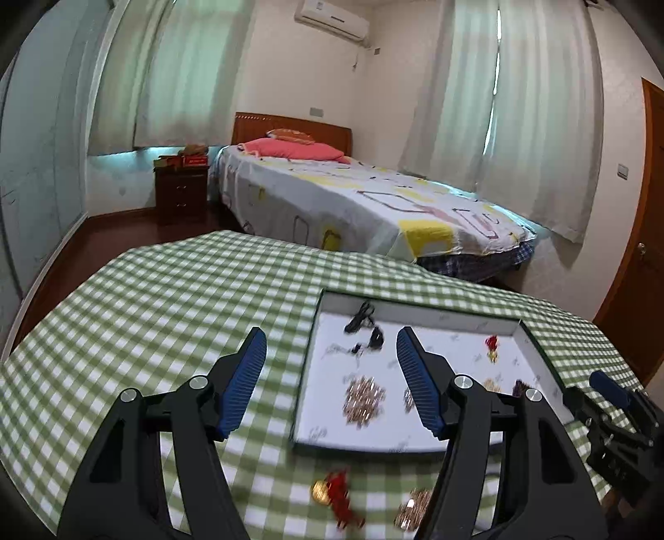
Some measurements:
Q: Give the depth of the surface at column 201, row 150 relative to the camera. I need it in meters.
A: 1.73 m.
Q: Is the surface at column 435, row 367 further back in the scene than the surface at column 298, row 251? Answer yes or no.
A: No.
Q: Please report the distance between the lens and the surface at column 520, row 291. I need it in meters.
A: 1.51 m.
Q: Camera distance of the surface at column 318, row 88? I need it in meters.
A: 2.30 m.
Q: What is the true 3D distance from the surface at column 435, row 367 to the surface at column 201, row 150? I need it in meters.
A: 2.22 m.
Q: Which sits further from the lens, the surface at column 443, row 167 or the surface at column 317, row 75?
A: The surface at column 317, row 75.
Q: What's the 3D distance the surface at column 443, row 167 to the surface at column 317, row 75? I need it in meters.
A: 1.71 m.
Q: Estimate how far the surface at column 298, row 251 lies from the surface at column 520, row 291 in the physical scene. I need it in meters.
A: 1.77 m.
